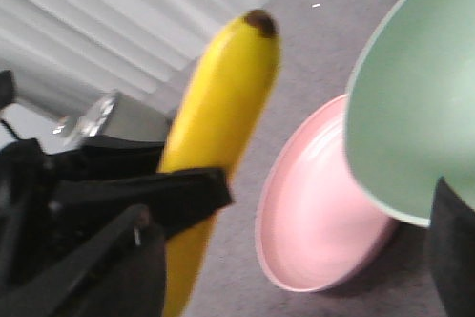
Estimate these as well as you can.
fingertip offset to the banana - left by 0.027 m, up by 0.005 m and forward by 0.109 m
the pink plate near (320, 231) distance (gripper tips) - 0.332 m
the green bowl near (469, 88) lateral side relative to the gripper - right
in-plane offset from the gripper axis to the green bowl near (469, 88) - right by 0.132 m and down by 0.038 m
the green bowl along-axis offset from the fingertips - 0.232 m
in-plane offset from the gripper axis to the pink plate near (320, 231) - right by 0.030 m and down by 0.190 m
